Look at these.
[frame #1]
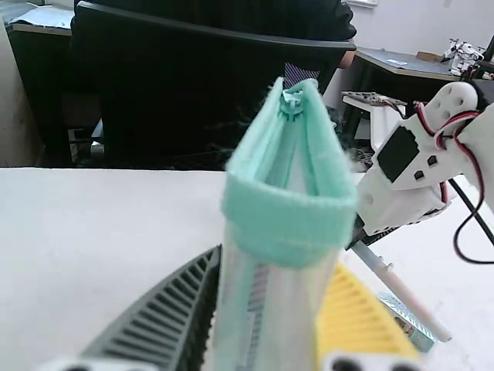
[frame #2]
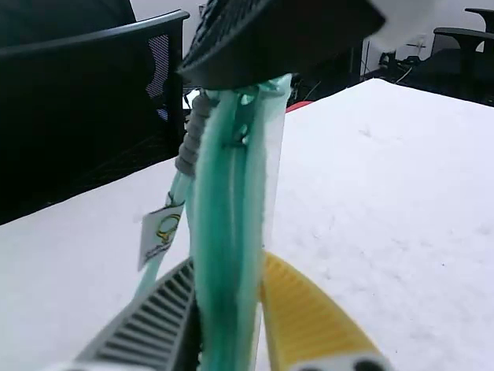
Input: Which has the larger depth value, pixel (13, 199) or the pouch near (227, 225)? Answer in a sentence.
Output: Comparing the pouch near (227, 225) and pixel (13, 199), the more distant object is pixel (13, 199).
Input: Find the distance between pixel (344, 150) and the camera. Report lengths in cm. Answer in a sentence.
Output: Pixel (344, 150) sits 50.8 centimetres from the camera.
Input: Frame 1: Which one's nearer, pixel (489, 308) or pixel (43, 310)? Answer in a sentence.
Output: Of the two, pixel (489, 308) and pixel (43, 310), the one nearest the camera is pixel (43, 310).
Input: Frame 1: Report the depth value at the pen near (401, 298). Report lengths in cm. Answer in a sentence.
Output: The estimated depth of the pen near (401, 298) from the camera is 28.2 centimetres.
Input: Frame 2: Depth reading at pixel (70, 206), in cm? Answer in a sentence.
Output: Pixel (70, 206) appears at a camera distance of 45.8 centimetres.
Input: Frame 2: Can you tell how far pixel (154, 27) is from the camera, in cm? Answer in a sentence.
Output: The camera sees pixel (154, 27) at a depth of 61.7 centimetres.
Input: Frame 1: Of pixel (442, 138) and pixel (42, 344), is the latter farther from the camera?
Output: yes
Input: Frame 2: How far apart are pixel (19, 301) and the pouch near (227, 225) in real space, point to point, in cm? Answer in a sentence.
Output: The straight-line distance between pixel (19, 301) and the pouch near (227, 225) is 32.3 centimetres.
